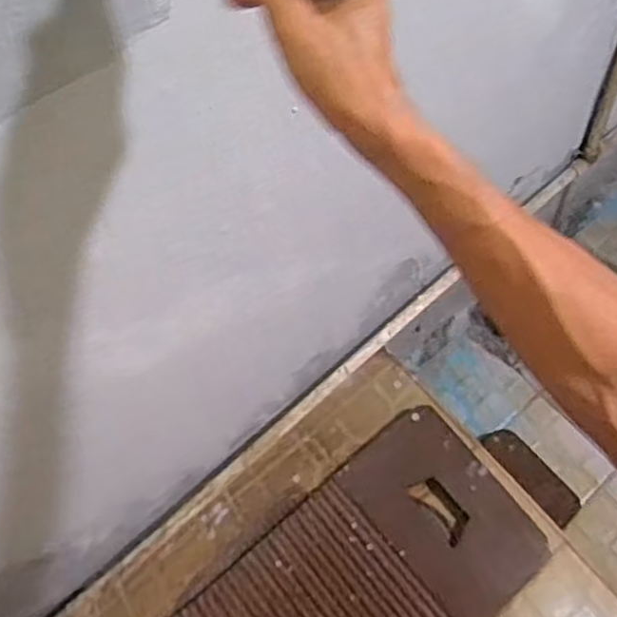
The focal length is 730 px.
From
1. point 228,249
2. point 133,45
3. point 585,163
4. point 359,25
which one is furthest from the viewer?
point 585,163

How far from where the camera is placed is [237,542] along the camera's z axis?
127.6cm

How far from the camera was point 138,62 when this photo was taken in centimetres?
53.7

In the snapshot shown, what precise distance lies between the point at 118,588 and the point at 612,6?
1.149 m

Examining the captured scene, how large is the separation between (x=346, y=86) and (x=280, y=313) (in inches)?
26.55

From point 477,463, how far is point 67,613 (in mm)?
664

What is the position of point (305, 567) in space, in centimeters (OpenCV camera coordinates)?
(0.3, 39.5, 121.5)

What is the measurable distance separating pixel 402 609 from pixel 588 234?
884 millimetres

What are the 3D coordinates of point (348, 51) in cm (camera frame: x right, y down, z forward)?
(2.0, -12.8, 34.9)

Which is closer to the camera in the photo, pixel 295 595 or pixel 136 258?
pixel 136 258

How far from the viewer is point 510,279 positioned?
368 mm

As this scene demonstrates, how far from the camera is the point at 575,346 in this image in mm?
366

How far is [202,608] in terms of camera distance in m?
1.205

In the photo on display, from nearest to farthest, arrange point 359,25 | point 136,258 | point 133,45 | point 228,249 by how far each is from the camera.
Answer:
point 359,25, point 133,45, point 136,258, point 228,249

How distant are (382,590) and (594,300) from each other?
3.038 ft

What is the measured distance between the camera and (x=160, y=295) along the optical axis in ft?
2.676

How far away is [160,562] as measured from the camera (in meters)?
1.232

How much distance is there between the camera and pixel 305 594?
120.1cm

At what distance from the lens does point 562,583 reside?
3.796ft

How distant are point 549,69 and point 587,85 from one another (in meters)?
0.189

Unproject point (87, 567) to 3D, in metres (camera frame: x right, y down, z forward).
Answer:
(-0.318, 0.372, 1.186)

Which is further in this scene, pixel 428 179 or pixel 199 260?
pixel 199 260
